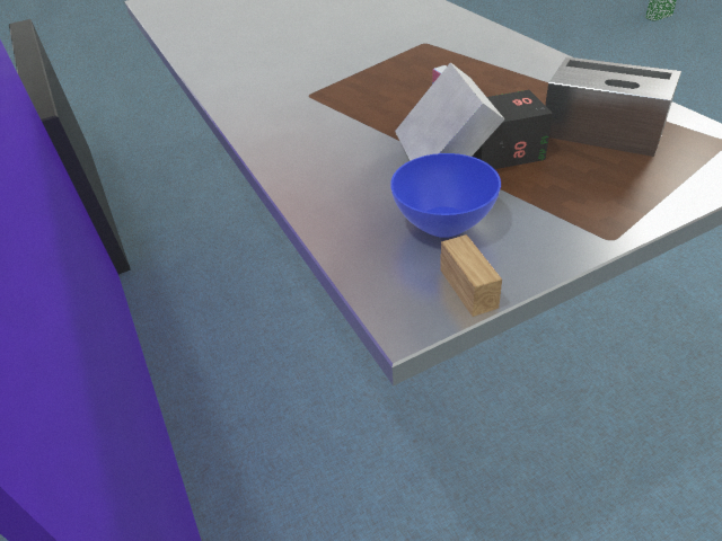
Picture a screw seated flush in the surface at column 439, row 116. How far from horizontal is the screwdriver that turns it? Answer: approximately 42 deg
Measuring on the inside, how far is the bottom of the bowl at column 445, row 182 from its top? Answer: approximately 0.049 m
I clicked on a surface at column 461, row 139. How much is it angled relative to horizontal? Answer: approximately 89 deg
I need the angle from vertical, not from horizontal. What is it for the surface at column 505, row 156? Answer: approximately 0 deg
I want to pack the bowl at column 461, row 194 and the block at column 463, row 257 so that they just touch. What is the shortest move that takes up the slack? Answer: approximately 0.013 m
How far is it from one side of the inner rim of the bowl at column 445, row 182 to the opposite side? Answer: approximately 0.104 m
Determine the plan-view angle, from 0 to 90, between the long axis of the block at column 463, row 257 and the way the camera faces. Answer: approximately 15 deg
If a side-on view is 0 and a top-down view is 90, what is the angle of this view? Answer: approximately 42 deg
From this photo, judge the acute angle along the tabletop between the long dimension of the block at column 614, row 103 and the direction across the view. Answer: approximately 29 deg
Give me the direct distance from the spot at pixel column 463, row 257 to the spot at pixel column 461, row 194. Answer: approximately 0.125 m
